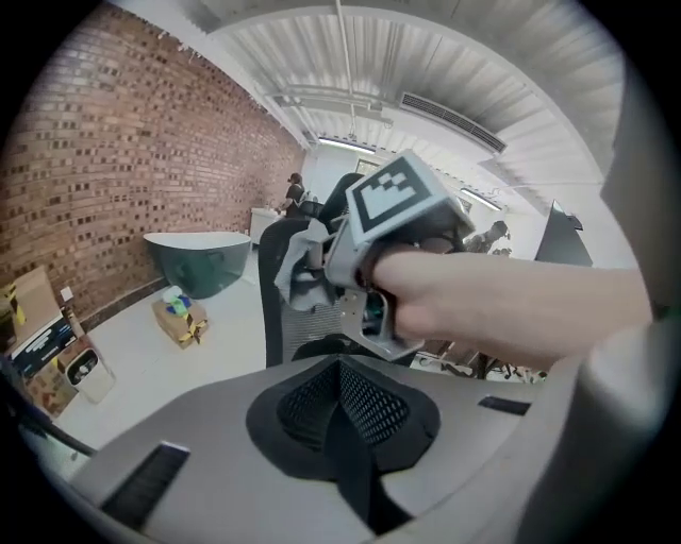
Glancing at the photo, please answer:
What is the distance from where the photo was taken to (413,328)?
0.120 m

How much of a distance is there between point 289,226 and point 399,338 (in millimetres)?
283

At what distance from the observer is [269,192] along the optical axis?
264.6 cm

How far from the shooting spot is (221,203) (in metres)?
1.704

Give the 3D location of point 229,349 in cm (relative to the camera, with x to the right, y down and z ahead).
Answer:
(-84.3, 60.5, 101.0)

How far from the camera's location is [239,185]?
1.902 meters

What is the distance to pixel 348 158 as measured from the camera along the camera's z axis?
10.963 ft

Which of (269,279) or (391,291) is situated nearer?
(391,291)

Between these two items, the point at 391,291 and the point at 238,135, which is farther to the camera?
the point at 238,135

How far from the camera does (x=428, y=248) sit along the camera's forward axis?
13.5cm

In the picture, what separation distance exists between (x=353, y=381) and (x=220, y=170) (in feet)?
7.827

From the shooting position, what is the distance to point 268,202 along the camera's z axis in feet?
8.927

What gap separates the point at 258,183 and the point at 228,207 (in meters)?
0.719

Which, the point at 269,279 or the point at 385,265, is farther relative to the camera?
the point at 269,279

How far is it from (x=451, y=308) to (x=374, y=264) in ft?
0.236

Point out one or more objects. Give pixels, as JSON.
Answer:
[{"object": "cloth", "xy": [303, 267]}]

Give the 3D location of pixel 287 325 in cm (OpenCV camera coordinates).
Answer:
(-12.1, 13.0, 35.3)

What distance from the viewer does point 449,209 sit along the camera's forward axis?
10.7 cm
